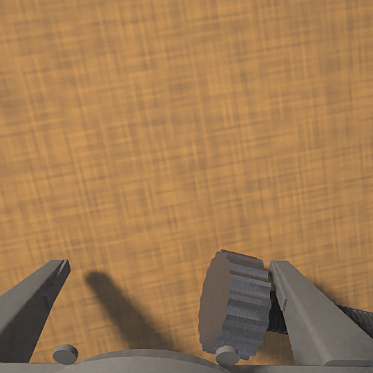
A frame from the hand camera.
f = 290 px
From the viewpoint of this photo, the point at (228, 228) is 5.2 in away.
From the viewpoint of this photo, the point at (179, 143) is 4.9 in away.
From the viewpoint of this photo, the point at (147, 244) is 5.1 in away.
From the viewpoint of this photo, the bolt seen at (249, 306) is 3.9 in away.
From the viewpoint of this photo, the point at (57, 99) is 4.6 in away.
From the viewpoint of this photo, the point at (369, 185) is 5.3 in away.
